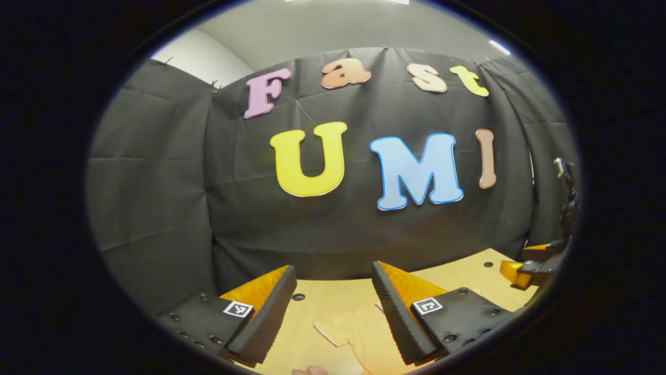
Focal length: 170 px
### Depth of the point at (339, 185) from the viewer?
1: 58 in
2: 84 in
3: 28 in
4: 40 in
3

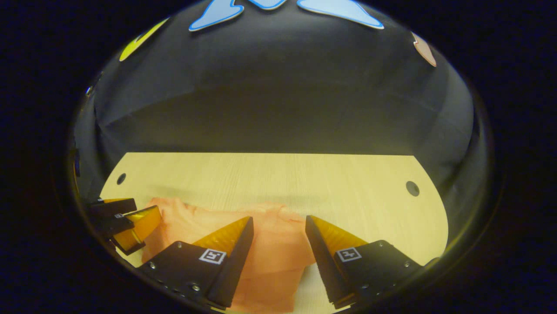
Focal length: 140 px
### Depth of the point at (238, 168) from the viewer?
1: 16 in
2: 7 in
1

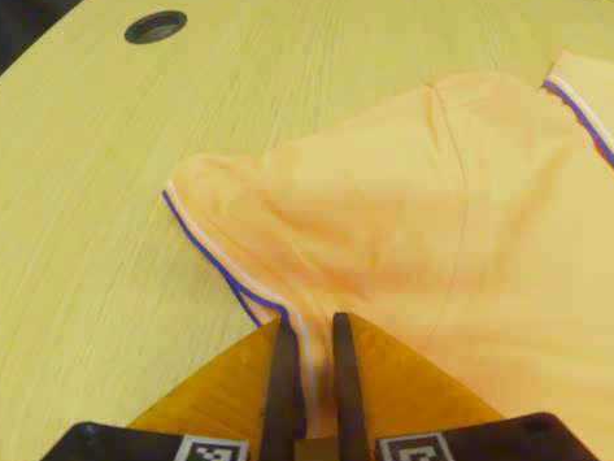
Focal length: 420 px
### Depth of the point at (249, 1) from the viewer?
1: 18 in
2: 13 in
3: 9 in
2

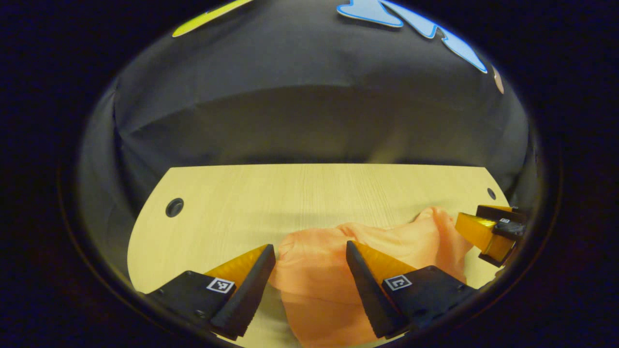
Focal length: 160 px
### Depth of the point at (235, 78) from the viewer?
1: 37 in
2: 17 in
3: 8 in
3

